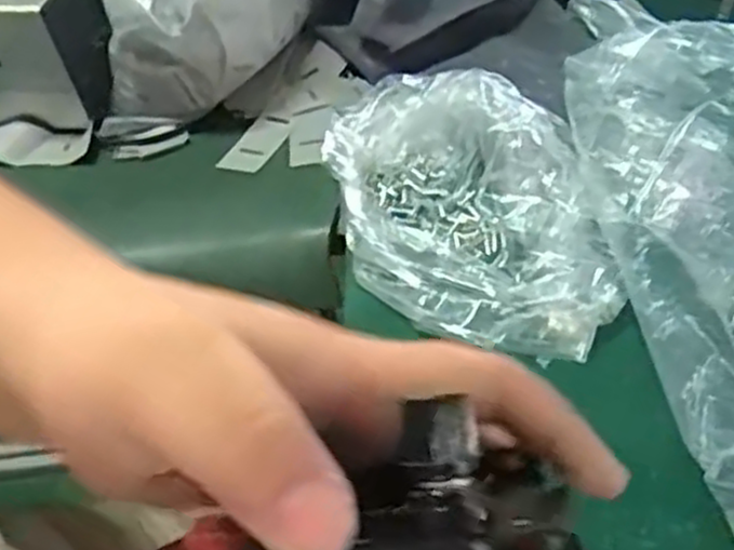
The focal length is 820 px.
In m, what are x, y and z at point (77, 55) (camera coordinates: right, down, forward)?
(-0.162, -0.124, 0.478)

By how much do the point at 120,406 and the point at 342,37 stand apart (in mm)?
375

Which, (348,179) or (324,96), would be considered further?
(324,96)

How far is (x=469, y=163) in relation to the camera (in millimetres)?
416

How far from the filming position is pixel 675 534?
277 mm

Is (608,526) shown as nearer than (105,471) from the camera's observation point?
No

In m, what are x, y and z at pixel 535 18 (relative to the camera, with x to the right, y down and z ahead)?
(0.103, -0.156, 0.491)

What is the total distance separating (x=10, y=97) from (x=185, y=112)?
0.328 feet

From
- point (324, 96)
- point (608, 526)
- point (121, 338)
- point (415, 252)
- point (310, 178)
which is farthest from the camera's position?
point (324, 96)

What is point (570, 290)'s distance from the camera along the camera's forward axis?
347mm

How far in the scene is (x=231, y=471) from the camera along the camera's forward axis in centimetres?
15.7

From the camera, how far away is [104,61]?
48.4 cm

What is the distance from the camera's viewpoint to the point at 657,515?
0.922 ft

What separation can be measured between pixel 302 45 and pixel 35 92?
0.159 metres

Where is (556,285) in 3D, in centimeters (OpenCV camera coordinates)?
(8.2, 0.5, 34.9)

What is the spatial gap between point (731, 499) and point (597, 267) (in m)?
0.133

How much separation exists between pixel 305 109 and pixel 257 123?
0.028 metres

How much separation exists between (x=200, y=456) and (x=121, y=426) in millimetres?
28

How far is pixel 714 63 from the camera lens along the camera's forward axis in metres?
0.333

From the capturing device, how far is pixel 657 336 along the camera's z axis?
0.843 ft

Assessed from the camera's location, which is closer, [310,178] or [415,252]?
[415,252]

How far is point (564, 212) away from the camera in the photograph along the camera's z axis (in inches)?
14.40

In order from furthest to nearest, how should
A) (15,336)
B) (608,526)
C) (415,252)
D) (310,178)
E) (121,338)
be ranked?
(310,178) > (415,252) > (608,526) > (15,336) > (121,338)
